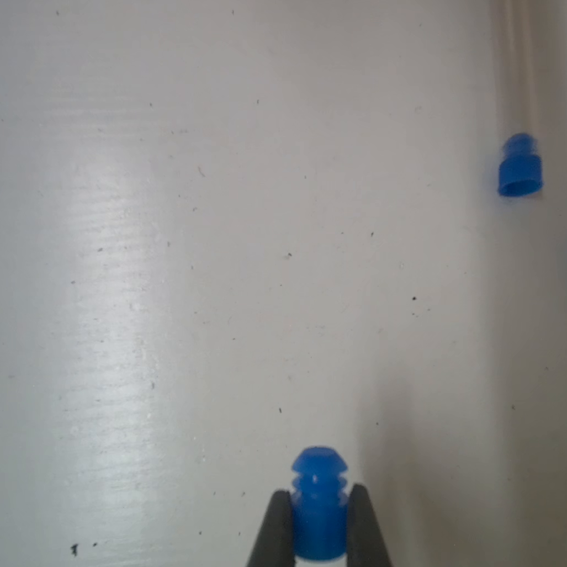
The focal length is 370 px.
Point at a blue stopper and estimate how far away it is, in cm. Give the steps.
Pixel: (319, 498)
Endpoints: (292, 503), (346, 503)
Span in the image = 346 - 292 = 54 px
Physical span ~ 1.3 cm
Depth = focal length * physical span / span in the image = 370 * 1.3 / 54 = 8.9 cm
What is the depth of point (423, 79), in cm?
15.6
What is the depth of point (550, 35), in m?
0.160
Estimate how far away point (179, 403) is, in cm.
14.5
